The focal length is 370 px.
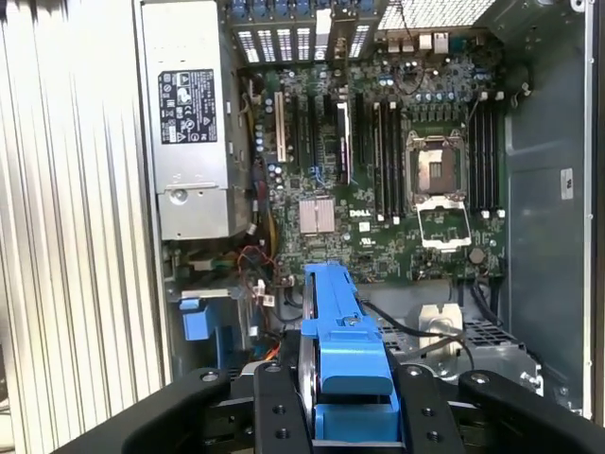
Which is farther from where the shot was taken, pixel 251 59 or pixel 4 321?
pixel 4 321

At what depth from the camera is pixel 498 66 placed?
0.466m

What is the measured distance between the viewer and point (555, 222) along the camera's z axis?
383 millimetres

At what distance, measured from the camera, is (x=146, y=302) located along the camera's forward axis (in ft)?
1.681

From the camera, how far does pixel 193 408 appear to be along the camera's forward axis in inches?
3.49

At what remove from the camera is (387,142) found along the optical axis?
47.0 cm

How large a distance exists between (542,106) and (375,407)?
431mm

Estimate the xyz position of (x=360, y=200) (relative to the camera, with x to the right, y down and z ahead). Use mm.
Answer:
(73, -38, 480)

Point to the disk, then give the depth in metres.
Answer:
(344,350), 0.099 metres

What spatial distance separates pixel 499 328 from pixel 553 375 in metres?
0.084

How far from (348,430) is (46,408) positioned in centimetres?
60.9

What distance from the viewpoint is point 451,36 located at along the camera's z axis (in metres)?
0.444

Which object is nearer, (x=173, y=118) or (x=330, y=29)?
(x=173, y=118)

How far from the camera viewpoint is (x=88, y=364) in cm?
51.8

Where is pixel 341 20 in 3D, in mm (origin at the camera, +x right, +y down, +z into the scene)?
(37, -206, 363)

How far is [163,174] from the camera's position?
1.090ft

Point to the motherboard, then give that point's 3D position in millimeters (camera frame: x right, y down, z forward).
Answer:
(379, 160), at (96, -88, 473)

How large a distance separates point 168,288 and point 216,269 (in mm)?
66

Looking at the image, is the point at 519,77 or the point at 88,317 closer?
the point at 519,77
